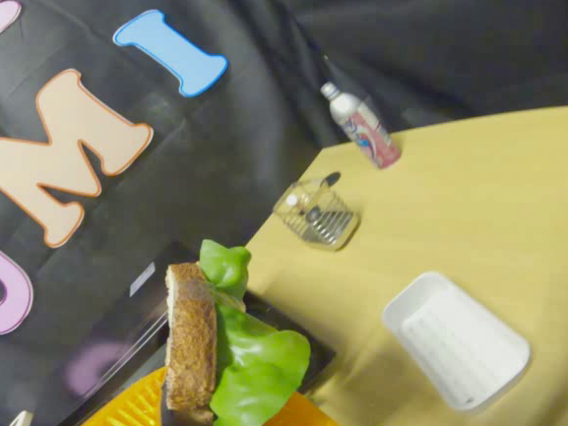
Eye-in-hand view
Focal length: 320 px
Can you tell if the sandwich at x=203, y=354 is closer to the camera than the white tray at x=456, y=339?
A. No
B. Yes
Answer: B. Yes
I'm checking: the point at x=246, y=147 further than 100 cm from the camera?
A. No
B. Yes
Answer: A. No
